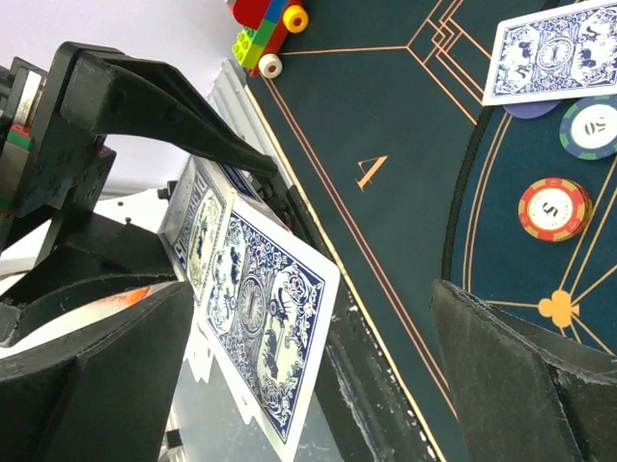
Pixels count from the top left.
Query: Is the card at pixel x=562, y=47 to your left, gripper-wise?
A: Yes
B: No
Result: B
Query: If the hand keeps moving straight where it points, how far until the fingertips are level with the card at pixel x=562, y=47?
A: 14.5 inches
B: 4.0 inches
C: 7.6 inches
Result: C
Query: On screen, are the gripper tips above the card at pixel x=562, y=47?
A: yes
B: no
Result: B
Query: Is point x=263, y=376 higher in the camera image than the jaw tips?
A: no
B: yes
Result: A
